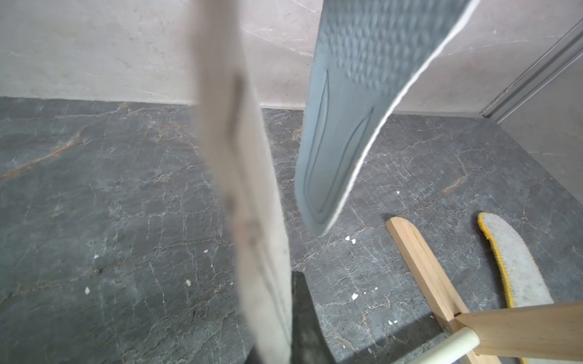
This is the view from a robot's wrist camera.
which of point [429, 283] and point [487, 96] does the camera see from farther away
point [487, 96]
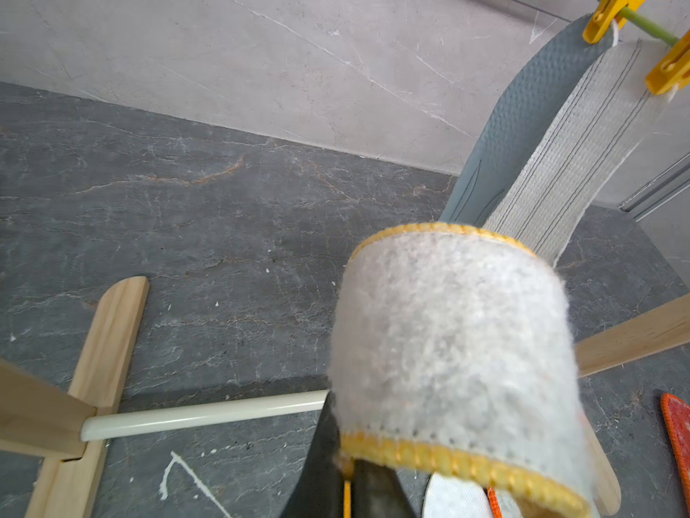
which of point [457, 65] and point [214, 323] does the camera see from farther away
point [457, 65]
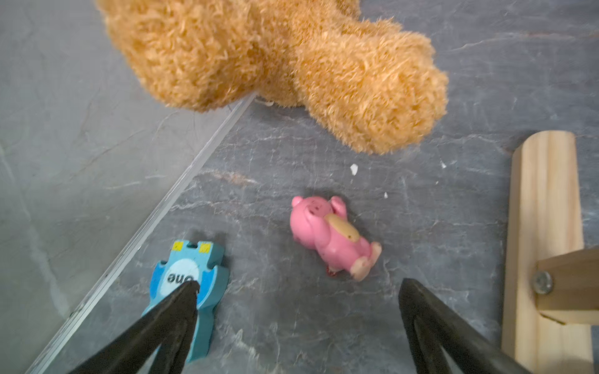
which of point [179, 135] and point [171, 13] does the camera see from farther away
point [179, 135]
